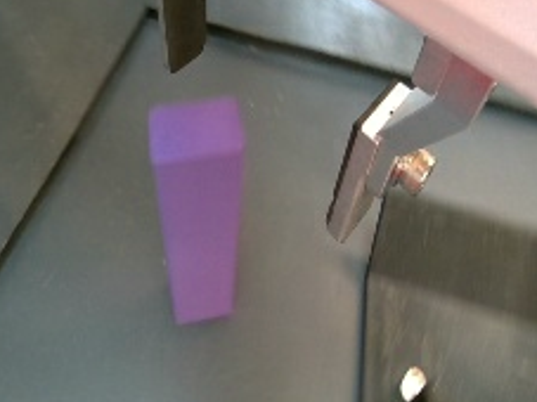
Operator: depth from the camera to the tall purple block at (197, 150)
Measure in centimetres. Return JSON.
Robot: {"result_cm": 12.9}
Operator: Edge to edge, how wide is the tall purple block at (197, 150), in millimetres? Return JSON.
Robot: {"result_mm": 30}
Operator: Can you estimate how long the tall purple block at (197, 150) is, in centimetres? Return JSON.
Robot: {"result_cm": 10.0}
